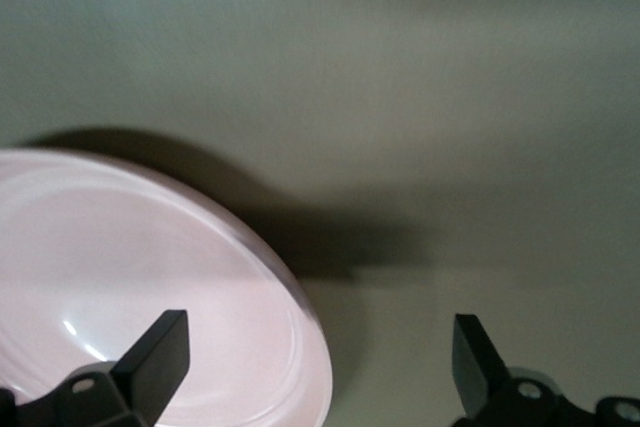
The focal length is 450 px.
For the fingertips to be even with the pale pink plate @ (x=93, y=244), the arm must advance 1.3 inches.
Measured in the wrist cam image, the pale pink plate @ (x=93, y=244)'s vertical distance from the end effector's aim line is 1.0 inches up.
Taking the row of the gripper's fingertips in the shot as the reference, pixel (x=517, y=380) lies below it.
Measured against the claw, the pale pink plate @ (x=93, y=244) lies left.
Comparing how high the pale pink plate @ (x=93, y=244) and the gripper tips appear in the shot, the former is higher.
